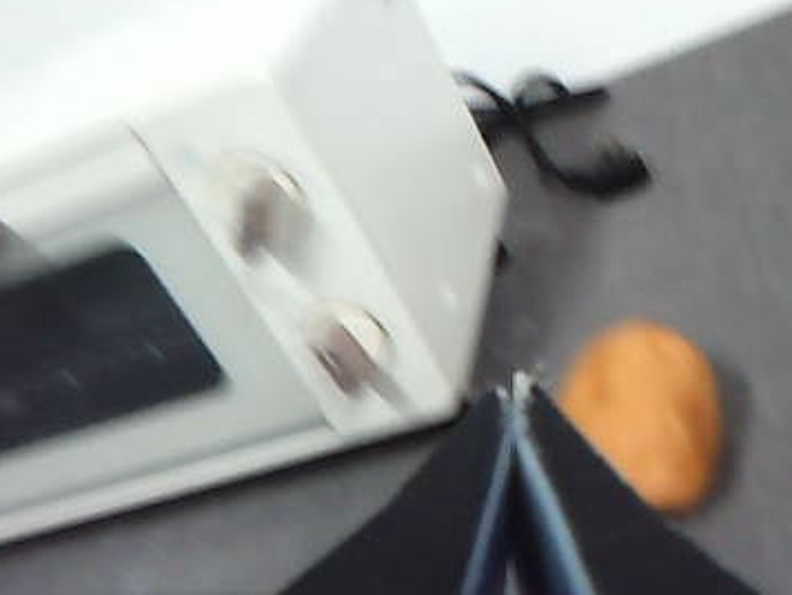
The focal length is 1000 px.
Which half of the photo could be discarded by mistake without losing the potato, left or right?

Left.

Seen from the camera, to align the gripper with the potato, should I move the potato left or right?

Left.

